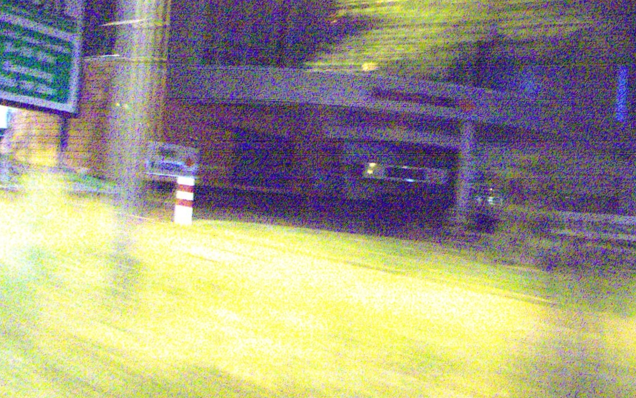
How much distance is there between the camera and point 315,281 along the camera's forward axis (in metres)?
7.87

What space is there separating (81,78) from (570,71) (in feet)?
79.3

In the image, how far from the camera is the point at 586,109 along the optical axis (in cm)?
269

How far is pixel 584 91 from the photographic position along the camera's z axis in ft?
8.77

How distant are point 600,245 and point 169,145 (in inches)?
1054

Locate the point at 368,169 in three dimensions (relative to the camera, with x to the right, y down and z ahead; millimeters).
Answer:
(3644, -2024, 40470)

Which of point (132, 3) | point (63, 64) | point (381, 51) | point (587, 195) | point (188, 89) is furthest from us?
point (188, 89)

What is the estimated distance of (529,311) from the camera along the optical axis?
7.03m

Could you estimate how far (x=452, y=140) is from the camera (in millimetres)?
36657

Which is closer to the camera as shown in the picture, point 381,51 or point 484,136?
point 381,51

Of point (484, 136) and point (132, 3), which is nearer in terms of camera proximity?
point (132, 3)

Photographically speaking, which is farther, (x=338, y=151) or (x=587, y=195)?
(x=338, y=151)

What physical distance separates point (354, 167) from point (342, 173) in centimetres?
192

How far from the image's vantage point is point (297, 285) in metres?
7.52

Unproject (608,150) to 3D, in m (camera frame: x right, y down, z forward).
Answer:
(1.47, -0.24, 2.70)

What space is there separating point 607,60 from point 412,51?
102 cm

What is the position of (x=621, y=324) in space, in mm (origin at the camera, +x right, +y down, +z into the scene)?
(3826, 1538, 6714)

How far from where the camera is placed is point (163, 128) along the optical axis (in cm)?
2764

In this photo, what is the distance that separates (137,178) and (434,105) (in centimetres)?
2090

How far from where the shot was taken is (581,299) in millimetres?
2631

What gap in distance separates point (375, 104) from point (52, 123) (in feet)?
46.5

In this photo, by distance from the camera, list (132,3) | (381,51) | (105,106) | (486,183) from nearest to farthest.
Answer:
(381,51) → (132,3) → (105,106) → (486,183)

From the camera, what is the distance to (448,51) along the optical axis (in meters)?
3.16
